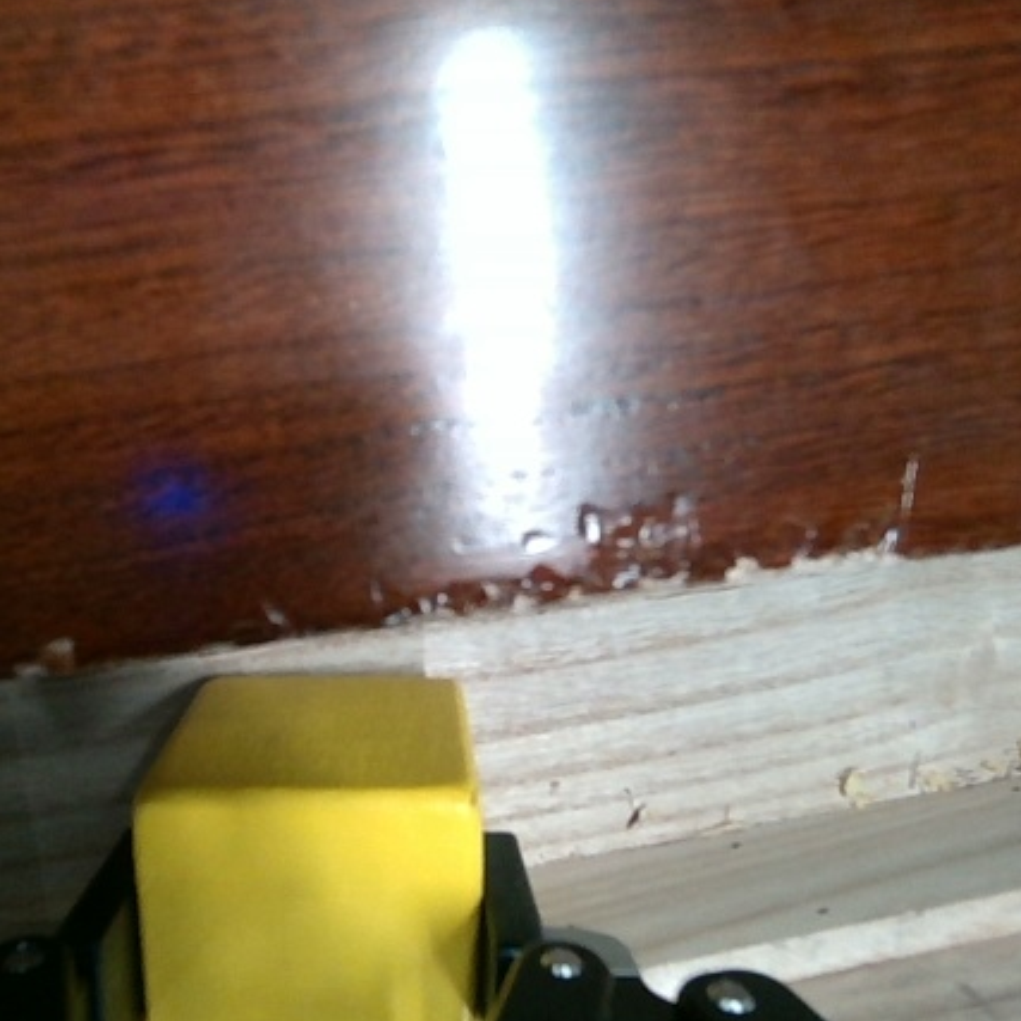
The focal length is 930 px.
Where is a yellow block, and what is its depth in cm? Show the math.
Pixel: (309, 806)
Edge pixels: (137, 884), (481, 884)
Apparent span = 481 − 137 = 344 px
True span ≈ 4.8 cm
Distance = focal length × true span ÷ apparent span = 930 × 4.8 ÷ 344 = 13.0 cm
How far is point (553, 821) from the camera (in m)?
0.19
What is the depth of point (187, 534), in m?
0.09
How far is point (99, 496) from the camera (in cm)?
8.5
